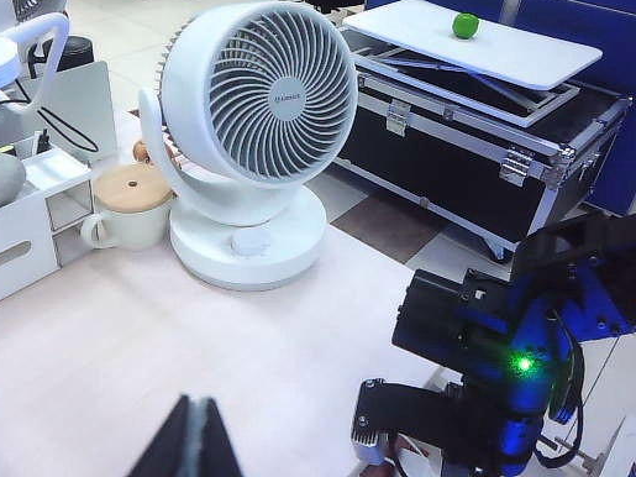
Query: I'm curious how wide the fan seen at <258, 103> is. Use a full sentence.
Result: The fan seen at <258, 103> measures 8.8 inches across.
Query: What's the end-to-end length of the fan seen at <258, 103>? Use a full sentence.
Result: The longest visible dimension of the fan seen at <258, 103> is 12.8 inches.
